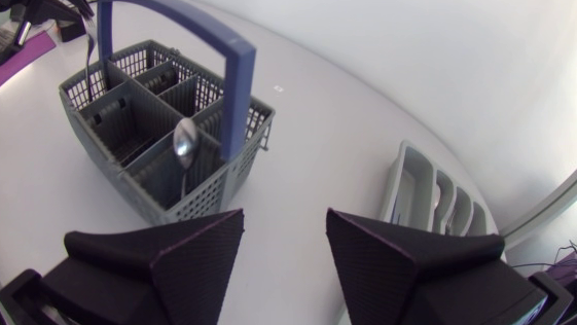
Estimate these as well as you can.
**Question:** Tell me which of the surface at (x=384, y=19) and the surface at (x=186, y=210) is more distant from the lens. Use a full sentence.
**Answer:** Comparing how far the surface at (x=384, y=19) and the surface at (x=186, y=210) are from the camera, the farther is the surface at (x=384, y=19).

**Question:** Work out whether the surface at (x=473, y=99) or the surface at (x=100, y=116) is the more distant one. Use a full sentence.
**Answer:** From the camera's viewpoint, the farther of the surface at (x=473, y=99) and the surface at (x=100, y=116) is the surface at (x=473, y=99).

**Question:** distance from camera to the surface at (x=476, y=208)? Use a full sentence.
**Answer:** The distance between the lens and the surface at (x=476, y=208) is 15.6 inches.

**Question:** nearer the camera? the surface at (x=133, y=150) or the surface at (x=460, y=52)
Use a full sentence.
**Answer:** Of the surface at (x=133, y=150) and the surface at (x=460, y=52), the one in front from the camera's view is the surface at (x=133, y=150).

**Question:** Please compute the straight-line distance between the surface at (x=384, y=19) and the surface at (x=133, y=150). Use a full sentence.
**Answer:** The actual distance between the surface at (x=384, y=19) and the surface at (x=133, y=150) is close to 25.2 inches.

